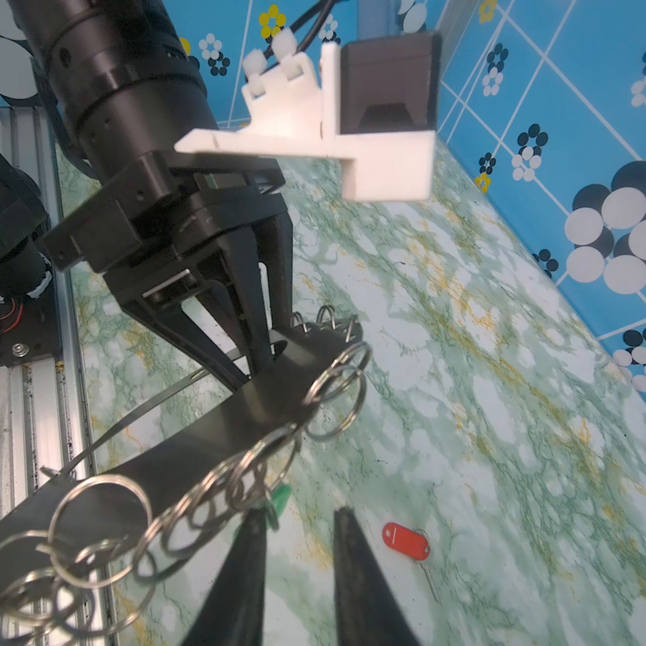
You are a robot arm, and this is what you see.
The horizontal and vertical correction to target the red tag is 10.9 centimeters to the right and 26.8 centimeters down.
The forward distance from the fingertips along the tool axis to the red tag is 17.3 centimeters.
